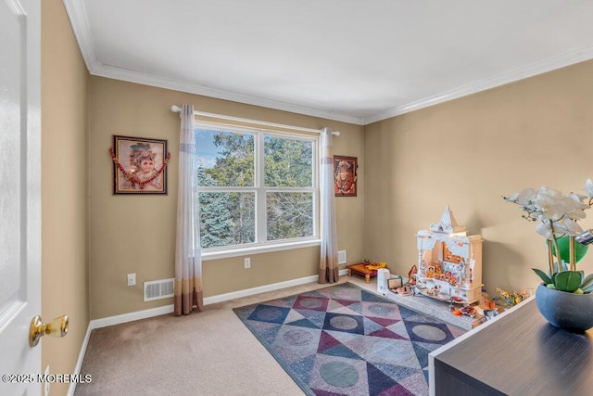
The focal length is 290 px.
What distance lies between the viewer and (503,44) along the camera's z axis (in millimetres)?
2365

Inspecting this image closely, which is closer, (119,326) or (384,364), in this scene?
(384,364)

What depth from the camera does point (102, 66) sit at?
107 inches

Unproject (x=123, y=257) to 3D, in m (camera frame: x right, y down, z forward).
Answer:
(-1.71, 0.59, 2.86)

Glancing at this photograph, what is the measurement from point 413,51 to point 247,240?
272 cm

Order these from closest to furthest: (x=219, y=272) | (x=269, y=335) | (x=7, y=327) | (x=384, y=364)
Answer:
(x=7, y=327) < (x=384, y=364) < (x=269, y=335) < (x=219, y=272)

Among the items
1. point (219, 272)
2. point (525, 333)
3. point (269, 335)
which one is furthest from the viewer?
point (219, 272)

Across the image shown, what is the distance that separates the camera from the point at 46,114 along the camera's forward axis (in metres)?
1.39

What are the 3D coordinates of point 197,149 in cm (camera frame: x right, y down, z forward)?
(-115, -56, 336)

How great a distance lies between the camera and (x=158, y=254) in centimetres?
303

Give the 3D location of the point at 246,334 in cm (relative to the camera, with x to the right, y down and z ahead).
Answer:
(-45, 124, 263)

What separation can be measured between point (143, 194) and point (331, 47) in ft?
7.52

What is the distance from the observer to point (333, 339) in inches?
99.2

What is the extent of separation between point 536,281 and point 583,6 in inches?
88.8

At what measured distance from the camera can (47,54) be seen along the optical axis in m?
1.39

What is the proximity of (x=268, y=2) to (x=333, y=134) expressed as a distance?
247 centimetres

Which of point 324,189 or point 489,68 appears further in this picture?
point 324,189

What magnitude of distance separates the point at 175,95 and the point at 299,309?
106 inches

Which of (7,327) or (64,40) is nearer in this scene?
(7,327)

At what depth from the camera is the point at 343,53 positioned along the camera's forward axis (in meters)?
2.52

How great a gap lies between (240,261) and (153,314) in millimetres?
1057

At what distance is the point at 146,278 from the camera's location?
9.74 feet

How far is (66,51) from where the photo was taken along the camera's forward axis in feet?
5.84
